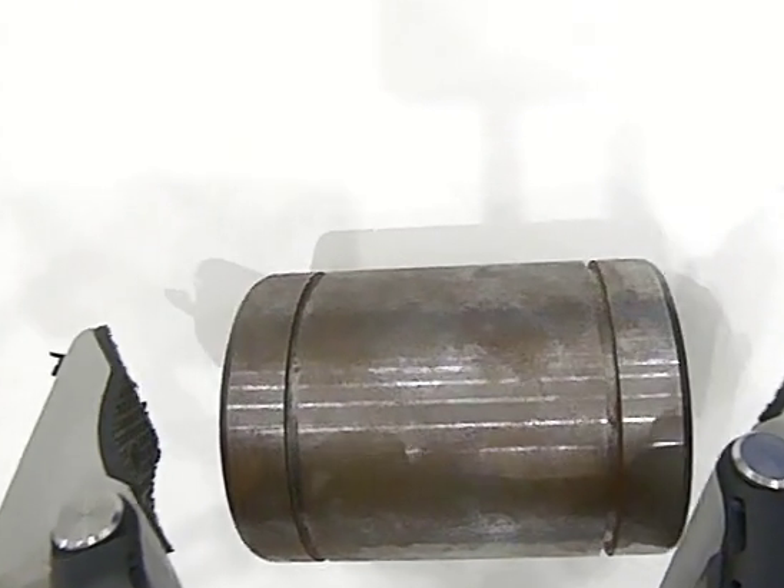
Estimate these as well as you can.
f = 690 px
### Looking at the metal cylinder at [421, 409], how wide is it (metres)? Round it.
0.05

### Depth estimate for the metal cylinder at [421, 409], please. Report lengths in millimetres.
108

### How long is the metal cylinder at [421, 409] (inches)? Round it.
3

